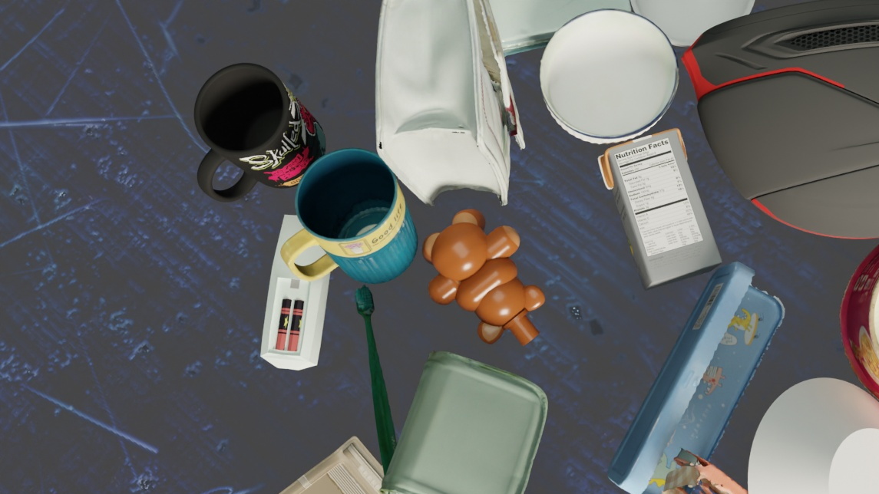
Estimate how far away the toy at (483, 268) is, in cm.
62.1
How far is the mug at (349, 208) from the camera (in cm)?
60.0
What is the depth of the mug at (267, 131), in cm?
63.3
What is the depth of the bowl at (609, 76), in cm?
62.8
